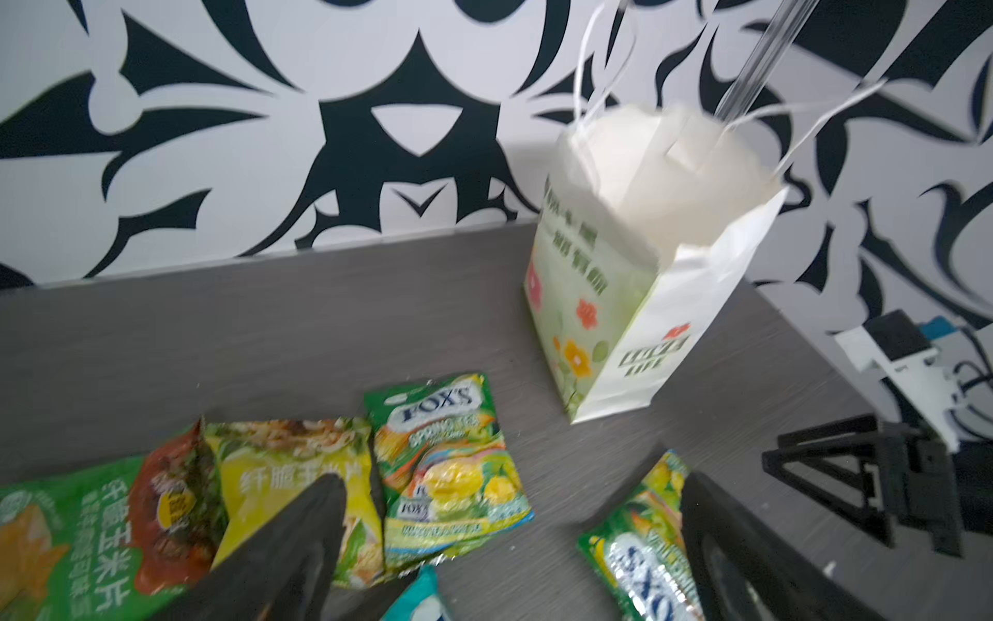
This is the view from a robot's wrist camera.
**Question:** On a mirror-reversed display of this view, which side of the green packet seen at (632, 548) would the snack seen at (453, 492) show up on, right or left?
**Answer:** Right

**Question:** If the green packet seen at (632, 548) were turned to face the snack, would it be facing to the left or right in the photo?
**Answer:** Left

